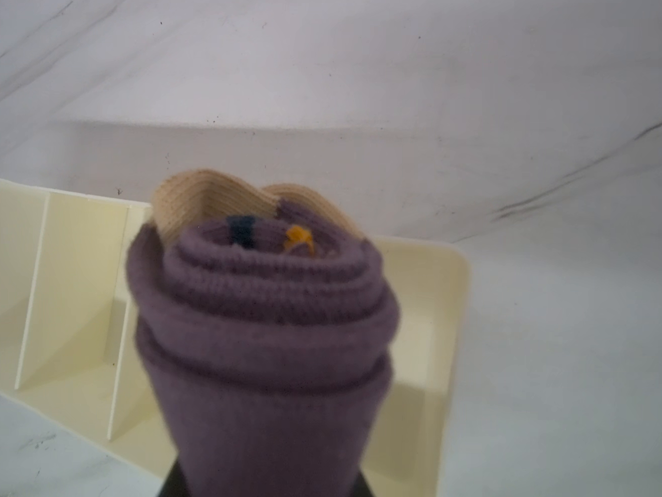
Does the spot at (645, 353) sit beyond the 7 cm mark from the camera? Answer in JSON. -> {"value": true}
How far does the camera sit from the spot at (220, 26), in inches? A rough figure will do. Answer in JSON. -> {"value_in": 9}
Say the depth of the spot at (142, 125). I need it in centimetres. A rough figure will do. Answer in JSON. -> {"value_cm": 23}
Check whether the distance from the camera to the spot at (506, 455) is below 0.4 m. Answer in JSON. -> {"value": true}
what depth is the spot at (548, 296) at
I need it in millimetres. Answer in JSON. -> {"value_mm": 187}
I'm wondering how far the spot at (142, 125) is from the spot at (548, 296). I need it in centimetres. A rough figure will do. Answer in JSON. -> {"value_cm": 27}
